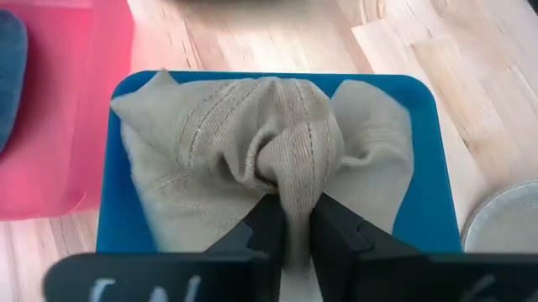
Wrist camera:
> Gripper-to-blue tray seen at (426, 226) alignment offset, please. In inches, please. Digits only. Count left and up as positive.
(-3.2, -1.6)
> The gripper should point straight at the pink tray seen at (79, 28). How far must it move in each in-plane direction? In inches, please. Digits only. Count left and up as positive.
(6.7, 3.0)
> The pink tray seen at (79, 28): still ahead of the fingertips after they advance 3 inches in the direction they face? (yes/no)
Yes
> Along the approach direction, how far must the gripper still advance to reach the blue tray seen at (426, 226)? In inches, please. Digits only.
1.6
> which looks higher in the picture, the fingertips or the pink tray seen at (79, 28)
The pink tray seen at (79, 28)
